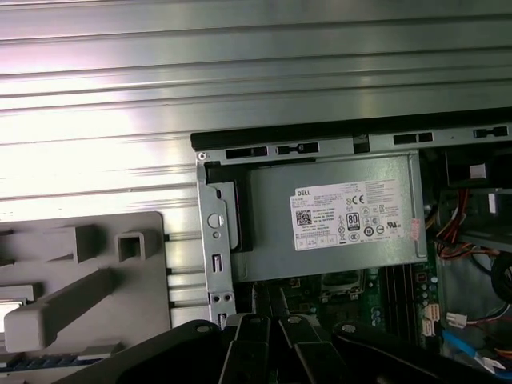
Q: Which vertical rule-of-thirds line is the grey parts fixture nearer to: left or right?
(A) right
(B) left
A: B
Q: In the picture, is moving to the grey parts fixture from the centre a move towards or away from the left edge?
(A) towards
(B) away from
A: A
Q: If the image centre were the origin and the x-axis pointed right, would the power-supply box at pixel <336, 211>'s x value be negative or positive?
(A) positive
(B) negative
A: A
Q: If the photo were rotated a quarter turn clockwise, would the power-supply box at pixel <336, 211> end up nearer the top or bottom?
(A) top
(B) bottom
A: B
